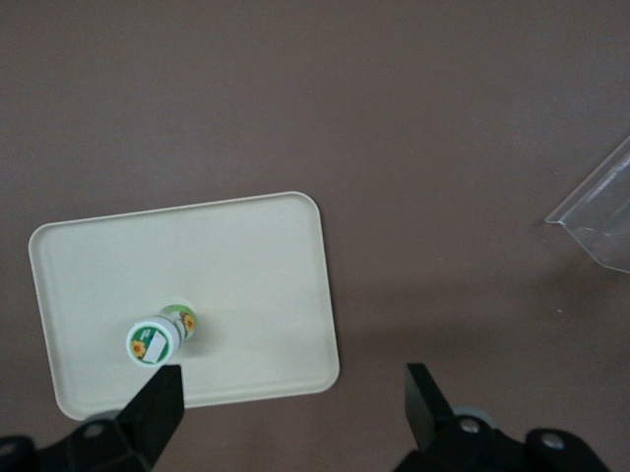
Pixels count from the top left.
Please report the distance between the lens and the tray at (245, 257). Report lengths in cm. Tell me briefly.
Along the camera's viewing axis, the tray at (245, 257) is 50.2 centimeters out.
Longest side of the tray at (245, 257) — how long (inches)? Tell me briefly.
A ruler laid along the tray at (245, 257) would read about 15.4 inches.
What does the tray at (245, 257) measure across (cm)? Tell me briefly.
The width of the tray at (245, 257) is 27.2 centimeters.
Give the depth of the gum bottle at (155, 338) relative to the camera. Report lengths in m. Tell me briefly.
The z-distance from the camera to the gum bottle at (155, 338) is 0.407 meters.
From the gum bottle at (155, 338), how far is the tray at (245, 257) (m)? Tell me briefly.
Going straight from the gum bottle at (155, 338) to the tray at (245, 257) covers 0.149 meters.
